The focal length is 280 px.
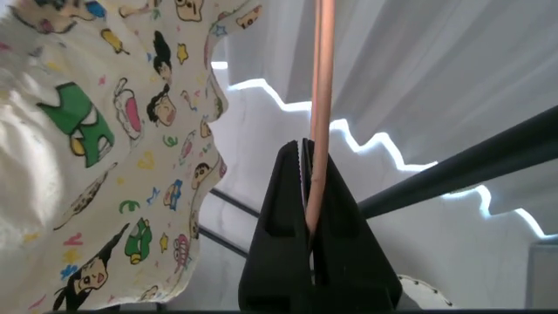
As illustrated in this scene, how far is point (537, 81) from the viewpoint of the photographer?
662 mm

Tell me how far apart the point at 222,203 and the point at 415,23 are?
81.9 cm

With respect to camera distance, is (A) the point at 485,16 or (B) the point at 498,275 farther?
(B) the point at 498,275

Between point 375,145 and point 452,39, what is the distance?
550 mm

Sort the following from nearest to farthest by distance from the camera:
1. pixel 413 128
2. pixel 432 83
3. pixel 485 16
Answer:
pixel 485 16 < pixel 432 83 < pixel 413 128

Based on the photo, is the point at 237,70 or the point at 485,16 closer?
the point at 485,16

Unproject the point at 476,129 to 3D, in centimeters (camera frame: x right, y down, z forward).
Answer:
(61.3, -8.1, 86.6)

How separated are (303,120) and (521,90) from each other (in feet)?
2.292

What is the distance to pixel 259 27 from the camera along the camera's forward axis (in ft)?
3.130

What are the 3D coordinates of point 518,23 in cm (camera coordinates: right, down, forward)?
(50.5, -27.7, 58.7)

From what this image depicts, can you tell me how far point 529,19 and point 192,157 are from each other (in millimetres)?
716

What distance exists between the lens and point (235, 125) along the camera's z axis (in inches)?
45.14

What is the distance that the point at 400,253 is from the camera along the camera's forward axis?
105.4 centimetres

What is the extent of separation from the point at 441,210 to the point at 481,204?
0.178 m

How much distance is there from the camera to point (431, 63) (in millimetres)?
752

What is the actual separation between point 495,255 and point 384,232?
45.2 cm

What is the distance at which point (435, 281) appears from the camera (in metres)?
1.037

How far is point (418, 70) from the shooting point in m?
0.788

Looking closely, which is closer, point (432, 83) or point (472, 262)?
point (432, 83)

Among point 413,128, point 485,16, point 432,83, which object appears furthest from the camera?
point 413,128

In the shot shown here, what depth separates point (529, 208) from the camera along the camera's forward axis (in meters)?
1.029

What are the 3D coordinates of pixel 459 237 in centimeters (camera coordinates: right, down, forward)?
(70.5, 32.1, 109.1)

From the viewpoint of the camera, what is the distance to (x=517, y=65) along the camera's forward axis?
0.656m
